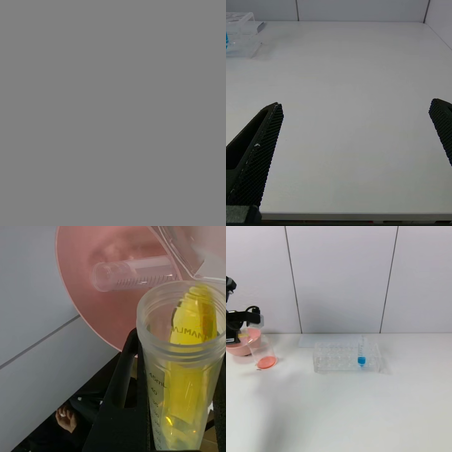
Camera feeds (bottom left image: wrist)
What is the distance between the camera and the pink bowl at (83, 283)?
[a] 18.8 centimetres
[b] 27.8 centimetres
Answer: b
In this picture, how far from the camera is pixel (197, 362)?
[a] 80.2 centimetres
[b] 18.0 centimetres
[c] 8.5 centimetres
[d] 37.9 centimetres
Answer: c
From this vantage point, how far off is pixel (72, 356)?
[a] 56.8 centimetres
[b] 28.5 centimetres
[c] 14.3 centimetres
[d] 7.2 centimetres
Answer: a
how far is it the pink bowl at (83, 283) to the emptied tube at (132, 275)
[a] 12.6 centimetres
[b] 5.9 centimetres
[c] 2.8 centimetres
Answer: b
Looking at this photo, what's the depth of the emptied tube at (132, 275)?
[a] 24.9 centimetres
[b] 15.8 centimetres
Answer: a
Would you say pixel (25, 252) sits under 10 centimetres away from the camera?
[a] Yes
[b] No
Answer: b
